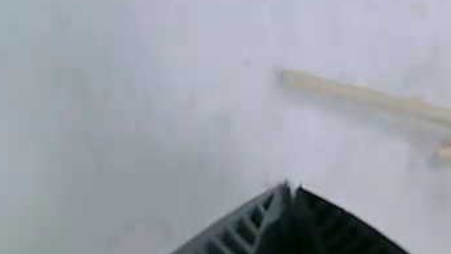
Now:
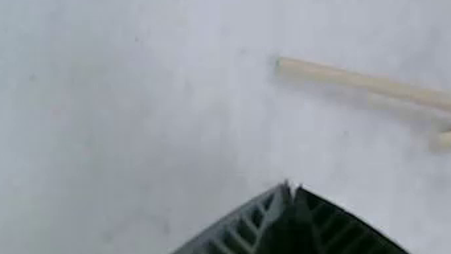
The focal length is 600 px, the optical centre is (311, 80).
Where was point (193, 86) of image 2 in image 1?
[197, 96]
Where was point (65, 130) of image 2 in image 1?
[68, 138]
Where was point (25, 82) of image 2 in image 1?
[29, 90]
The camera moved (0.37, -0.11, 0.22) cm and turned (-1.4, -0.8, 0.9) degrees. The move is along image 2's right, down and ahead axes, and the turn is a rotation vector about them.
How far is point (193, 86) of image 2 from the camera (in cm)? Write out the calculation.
In image 1: (197, 96)
Lens distortion: small
With the camera's turn undone = (197, 96) rotated by (1.4, 0.8, -0.9) degrees = (206, 83)
Disparity in x = 206 - 193 = 13 px
Pixels from centre = 206 - 311 = -105 px
Depth = (focal length × move right - pixels from centre × move ahead) / disparity = (600 × 0.37 - (-105) × 0.22) / 13 = (222 - (-23.1)) / 13 = 245.1 / 13 = 18.9 cm
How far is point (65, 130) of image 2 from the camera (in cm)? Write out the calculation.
In image 1: (68, 138)
Lens distortion: small
With the camera's turn undone = (68, 138) rotated by (1.4, 0.8, -0.9) degrees = (79, 127)
Disparity in x = 79 - 65 = 14 px
Pixels from centre = 79 - 311 = -232 px
Depth = (focal length × move right - pixels from centre × move ahead) / disparity = (600 × 0.37 - (-232) × 0.22) / 14 = (222 - (-51.04)) / 14 = 273.04 / 14 = 19.5 cm
